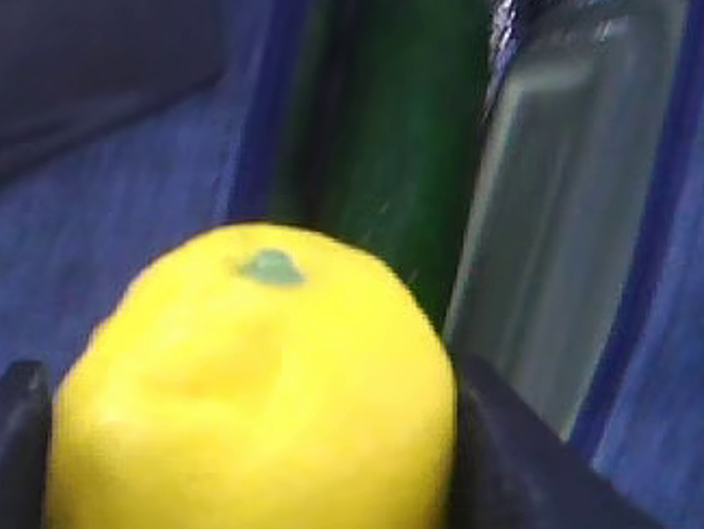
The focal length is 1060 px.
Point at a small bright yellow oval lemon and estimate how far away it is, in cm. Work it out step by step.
Pixel: (254, 419)
Edge pixels: (48, 486), (443, 515)
Apparent span = √((443 - 48)² + (515 - 486)²) = 396 px
Actual span ≈ 3.8 cm
Distance from the camera = focal length · actual span / apparent span = 1060 · 3.8 / 396 = 10.2 cm
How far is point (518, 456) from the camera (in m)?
0.094
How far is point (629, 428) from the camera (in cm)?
16.2
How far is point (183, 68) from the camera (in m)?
0.186
